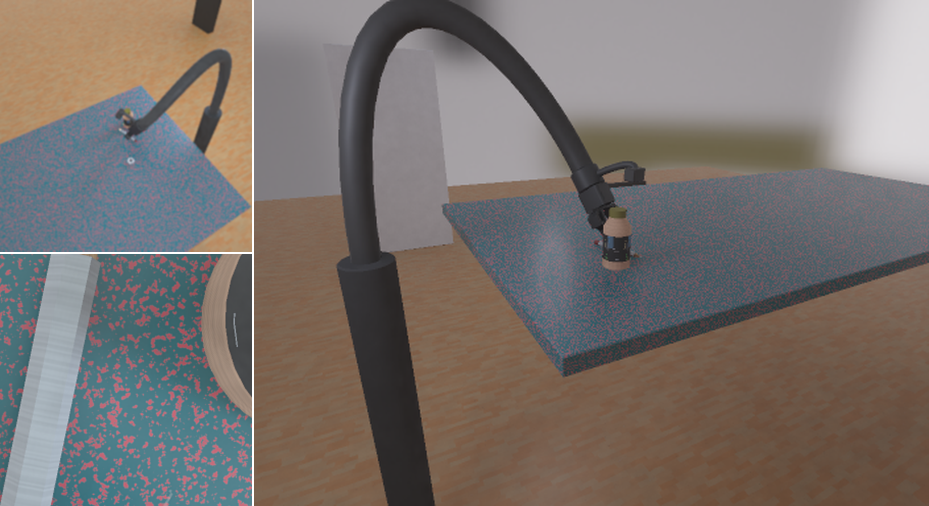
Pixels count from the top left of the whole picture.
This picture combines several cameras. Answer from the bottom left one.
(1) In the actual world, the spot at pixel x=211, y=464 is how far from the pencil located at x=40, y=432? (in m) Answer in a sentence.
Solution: It's about 0.041 m.
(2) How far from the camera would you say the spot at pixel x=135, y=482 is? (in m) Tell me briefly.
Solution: Close to 0.144 m.
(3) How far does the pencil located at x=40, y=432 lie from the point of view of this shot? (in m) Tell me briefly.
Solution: 0.130 m or so.
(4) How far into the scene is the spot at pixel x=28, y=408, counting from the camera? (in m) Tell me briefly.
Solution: Somewhere near 0.131 m.
